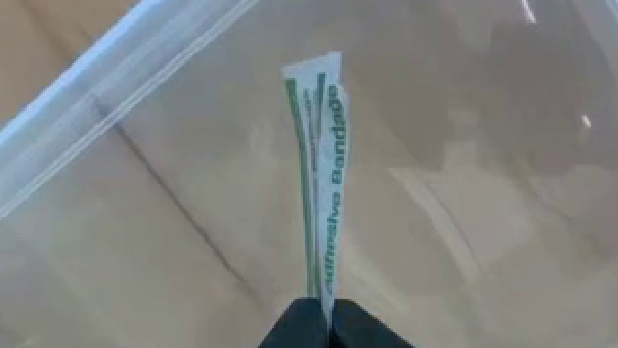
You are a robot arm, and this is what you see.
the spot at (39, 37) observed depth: 14.6 cm
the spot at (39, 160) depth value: 15.5 cm
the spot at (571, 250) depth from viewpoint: 15.5 cm
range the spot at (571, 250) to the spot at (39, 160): 12.6 cm
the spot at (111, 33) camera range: 14.5 cm
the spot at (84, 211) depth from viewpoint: 15.9 cm
